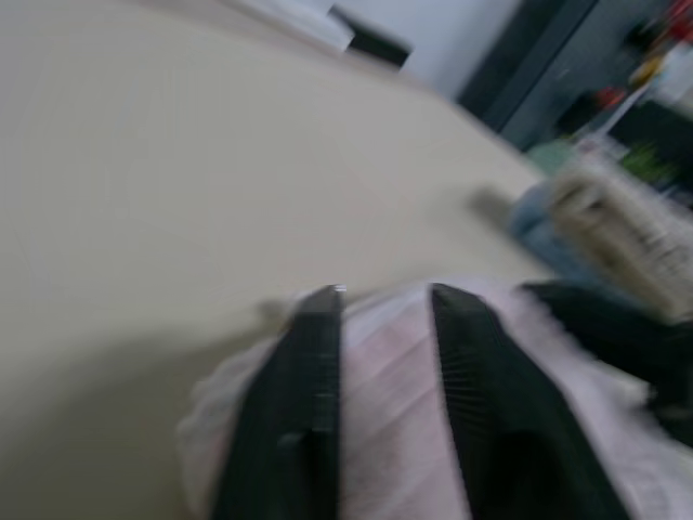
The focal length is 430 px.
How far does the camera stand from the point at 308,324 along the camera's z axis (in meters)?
0.083

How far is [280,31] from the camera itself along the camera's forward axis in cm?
51.5

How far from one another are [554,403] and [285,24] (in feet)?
1.905

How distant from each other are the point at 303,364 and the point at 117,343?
0.217 ft

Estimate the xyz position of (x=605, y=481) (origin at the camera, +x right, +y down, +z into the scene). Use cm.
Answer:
(3.6, 3.0, 5.7)

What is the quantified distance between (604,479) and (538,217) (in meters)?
0.328

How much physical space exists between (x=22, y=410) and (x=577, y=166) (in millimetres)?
390

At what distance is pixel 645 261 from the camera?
0.324 meters

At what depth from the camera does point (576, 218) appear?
0.334m

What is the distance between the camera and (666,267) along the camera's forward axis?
32.4cm

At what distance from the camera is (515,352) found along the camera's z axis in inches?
2.84

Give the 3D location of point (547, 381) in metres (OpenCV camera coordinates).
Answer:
(0.032, 0.019, 0.068)

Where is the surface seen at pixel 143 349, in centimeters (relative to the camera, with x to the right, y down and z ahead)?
(-5.4, 2.3, 11.3)

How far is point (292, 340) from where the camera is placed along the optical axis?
79 millimetres

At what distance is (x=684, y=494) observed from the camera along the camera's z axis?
0.184 meters

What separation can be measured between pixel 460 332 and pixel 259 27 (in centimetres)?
49.8

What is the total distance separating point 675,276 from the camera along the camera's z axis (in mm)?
321
